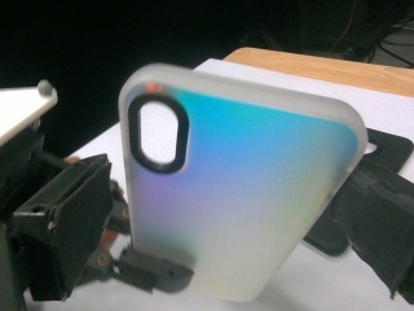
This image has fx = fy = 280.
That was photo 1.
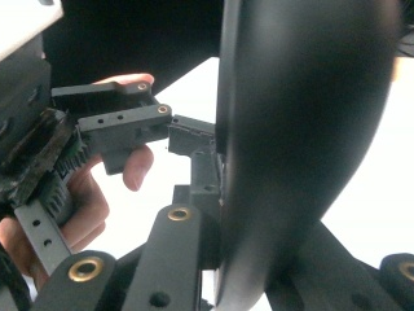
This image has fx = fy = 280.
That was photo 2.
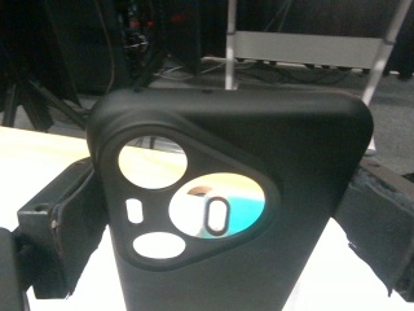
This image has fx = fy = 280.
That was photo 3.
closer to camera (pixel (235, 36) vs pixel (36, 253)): Pixel (36, 253)
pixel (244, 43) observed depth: 150.1 cm
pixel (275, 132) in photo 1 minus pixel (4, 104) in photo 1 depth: -3.3 cm
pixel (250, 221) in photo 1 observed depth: 12.0 cm
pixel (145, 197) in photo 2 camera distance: 35.5 cm
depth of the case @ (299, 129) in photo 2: 3.7 cm
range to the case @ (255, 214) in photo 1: 11.6 cm
